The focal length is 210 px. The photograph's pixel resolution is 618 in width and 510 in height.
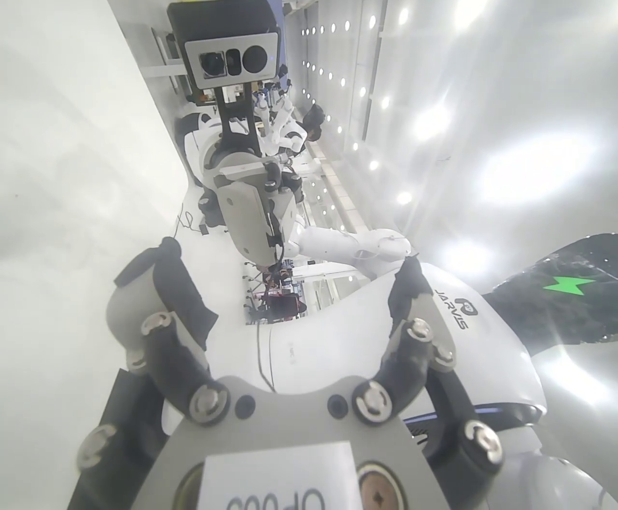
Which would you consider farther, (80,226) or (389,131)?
(389,131)

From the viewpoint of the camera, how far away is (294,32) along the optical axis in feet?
17.746

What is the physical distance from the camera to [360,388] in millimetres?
59

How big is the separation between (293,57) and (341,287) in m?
6.140

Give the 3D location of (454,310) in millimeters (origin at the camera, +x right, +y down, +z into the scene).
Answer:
(253, 92, 346)

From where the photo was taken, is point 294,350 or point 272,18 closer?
point 272,18

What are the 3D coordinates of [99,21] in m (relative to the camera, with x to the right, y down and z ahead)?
(-0.354, -0.414, 0.384)

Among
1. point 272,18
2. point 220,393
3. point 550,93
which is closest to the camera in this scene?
point 220,393

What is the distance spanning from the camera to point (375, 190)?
220.97 inches

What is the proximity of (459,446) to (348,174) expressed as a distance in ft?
21.654

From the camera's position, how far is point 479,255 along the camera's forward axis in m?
3.531

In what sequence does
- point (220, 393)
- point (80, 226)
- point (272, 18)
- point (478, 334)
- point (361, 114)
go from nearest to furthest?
point (220, 393), point (272, 18), point (80, 226), point (478, 334), point (361, 114)

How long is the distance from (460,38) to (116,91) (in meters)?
4.685

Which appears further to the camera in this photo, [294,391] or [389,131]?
[389,131]

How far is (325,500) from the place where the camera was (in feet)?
0.139

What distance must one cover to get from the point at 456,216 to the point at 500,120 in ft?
4.663

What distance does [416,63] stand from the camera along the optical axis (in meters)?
3.801

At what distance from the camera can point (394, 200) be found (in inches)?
198.13

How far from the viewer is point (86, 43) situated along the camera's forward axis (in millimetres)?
349

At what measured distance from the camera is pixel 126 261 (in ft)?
1.213

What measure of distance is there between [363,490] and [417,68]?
5.439 m

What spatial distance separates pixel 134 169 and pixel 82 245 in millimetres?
207

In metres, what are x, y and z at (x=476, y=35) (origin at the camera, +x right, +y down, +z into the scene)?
(2.409, -2.919, 2.886)
